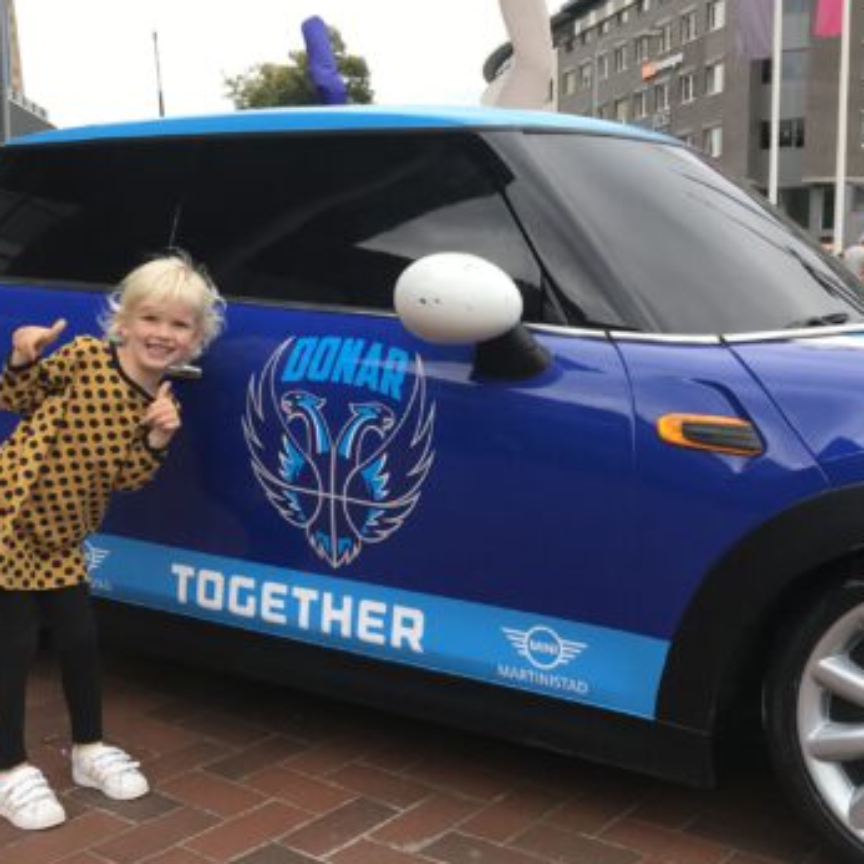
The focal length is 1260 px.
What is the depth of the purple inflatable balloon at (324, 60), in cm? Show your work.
Edges: (308, 16), (335, 105)
True span: about 42.2 cm
Span in pixels = sqrt((335 - 308)^2 + (105 - 16)^2) = 93 px
Distance from the camera = focal length * true span / span in pixels = 1260 * 42.2 / 93 = 571.7 cm
